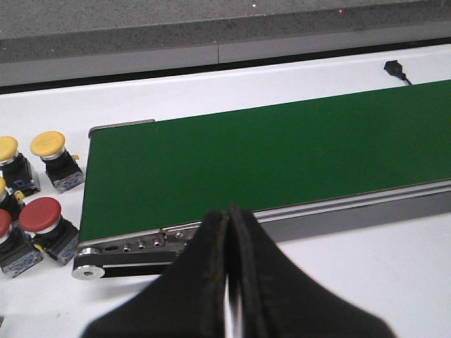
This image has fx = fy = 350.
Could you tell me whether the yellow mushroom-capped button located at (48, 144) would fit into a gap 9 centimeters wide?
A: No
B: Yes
B

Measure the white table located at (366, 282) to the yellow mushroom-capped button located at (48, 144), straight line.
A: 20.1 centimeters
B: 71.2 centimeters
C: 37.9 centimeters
C

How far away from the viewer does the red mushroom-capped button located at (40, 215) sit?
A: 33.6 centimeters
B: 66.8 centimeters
A

